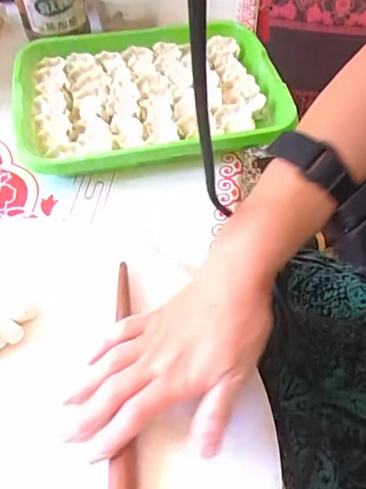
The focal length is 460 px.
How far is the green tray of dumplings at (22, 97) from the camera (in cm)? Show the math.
Edge pixels: (14, 127), (286, 86)
Real span ≈ 34.2 cm
Span in pixels = √((286 - 14)² + (127 - 86)²) = 275 px
Distance from the camera = focal length × real span / span in pixels = 460 × 34.2 / 275 = 57.2 cm
